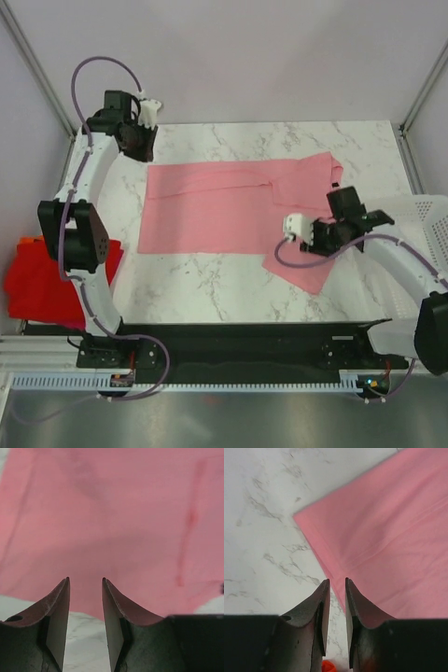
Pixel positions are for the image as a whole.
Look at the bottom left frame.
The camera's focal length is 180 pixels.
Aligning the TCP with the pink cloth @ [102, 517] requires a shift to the right.
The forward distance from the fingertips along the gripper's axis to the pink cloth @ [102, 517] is 9.8 cm.
